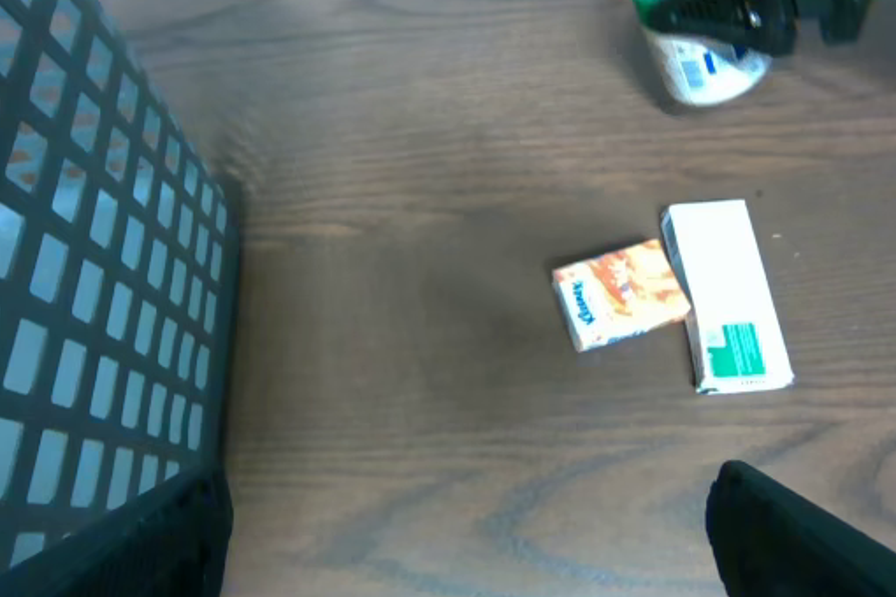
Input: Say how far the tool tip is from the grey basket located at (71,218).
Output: approx 0.229 m
